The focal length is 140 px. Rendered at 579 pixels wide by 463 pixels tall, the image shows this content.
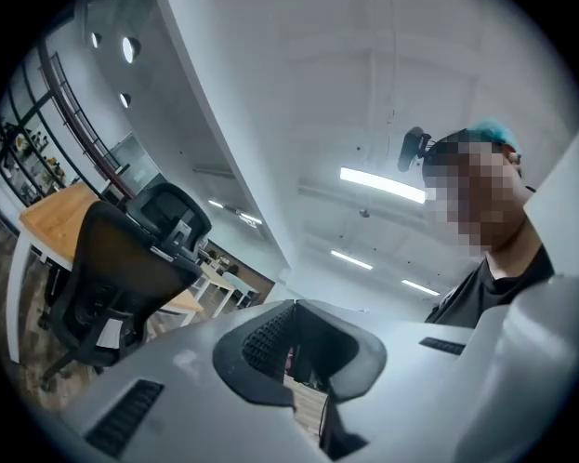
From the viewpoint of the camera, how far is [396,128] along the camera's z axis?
157.8cm

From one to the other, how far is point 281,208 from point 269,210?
1.556 ft

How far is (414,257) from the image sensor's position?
3049 millimetres

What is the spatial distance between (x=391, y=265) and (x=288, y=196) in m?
3.760

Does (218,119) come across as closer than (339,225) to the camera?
Yes

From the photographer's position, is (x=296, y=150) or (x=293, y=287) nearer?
(x=296, y=150)

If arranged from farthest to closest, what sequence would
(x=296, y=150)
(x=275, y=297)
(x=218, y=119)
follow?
(x=275, y=297) → (x=296, y=150) → (x=218, y=119)

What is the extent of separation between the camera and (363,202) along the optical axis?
2.838m

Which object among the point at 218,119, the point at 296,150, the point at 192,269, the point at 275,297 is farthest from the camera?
the point at 275,297

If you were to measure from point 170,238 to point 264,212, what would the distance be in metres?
2.437

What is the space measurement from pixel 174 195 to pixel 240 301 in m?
4.831

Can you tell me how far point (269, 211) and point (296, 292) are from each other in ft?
10.611

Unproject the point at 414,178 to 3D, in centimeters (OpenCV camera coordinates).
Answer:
(226.4, -95.4, 194.2)

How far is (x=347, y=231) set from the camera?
3836 mm

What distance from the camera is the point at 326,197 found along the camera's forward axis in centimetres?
331.5

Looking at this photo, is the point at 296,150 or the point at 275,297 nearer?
the point at 296,150

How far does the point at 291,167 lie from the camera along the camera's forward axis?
3.070 meters

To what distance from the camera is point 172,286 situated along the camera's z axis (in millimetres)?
476

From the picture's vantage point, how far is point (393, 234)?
2.988 m

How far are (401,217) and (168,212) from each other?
347.8 centimetres

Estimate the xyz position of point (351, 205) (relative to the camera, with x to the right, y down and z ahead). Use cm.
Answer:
(144.1, -61.6, 306.1)

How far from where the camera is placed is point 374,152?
2.088m

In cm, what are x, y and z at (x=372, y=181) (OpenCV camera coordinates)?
(112.4, -68.0, 168.9)
